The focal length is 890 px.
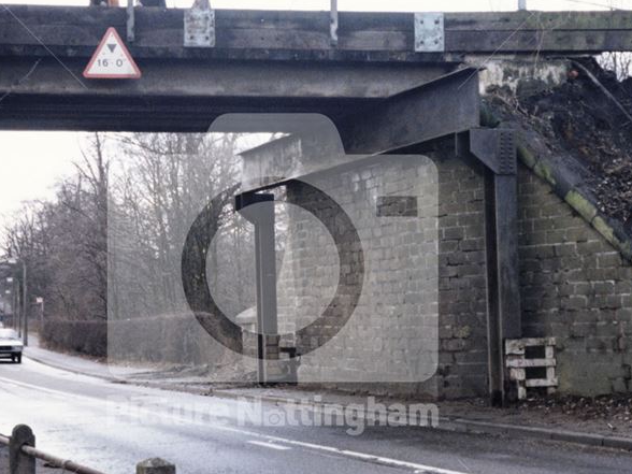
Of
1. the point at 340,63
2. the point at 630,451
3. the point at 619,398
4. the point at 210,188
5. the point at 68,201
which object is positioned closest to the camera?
the point at 630,451

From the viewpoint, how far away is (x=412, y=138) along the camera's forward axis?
52.3ft

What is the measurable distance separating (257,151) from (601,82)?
8267 mm

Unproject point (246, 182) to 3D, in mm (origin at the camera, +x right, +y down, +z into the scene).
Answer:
(-1744, -1370, 22362)

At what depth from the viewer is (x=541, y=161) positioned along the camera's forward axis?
14.6 metres

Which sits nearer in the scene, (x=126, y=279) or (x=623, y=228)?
(x=623, y=228)

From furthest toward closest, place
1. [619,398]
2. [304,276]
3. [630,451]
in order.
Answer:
[304,276]
[619,398]
[630,451]

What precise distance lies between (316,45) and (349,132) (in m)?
2.89

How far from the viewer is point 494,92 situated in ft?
52.4

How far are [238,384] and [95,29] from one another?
1152 centimetres

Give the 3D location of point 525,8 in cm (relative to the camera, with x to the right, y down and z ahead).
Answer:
(369, -405, 1619)

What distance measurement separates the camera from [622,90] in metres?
17.7

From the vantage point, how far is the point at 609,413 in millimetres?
12764

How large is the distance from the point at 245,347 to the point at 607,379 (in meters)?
15.1

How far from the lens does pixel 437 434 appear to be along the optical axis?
12.9 metres

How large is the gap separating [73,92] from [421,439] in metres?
7.99

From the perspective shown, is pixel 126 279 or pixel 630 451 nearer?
pixel 630 451

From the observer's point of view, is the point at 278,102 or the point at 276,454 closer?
the point at 276,454

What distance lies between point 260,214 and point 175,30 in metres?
8.04

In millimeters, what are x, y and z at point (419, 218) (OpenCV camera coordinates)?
(1919, -334, 16719)

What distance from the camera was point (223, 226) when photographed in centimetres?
3451

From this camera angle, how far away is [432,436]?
12.6 m

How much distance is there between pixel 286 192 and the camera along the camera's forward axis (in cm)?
2169
